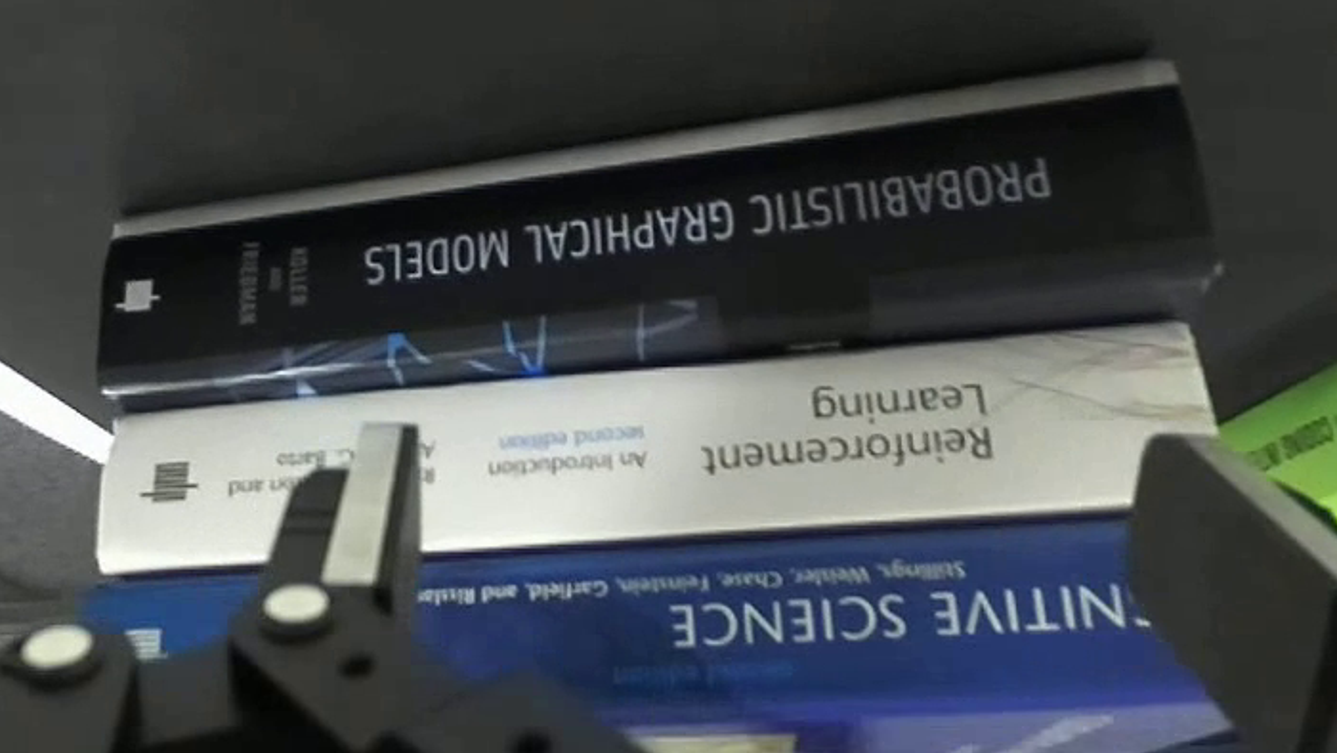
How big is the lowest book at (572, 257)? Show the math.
Physical size: about 23.7 cm
Opposite edges: (102, 313), (1200, 184)
Size in pixels = sqrt((1200 - 102)^2 + (313 - 184)^2) = 1106 px
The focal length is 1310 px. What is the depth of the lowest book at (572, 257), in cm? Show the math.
Distance = focal length * physical size / size in pixels = 1310 * 23.7 / 1106 = 28.1 cm
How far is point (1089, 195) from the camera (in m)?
0.262
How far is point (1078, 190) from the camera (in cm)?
26.3
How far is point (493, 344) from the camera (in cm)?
28.4
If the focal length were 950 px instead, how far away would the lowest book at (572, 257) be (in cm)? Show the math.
Distance = focal length * physical size / size in pixels = 950 * 23.7 / 1106 = 20.4 cm
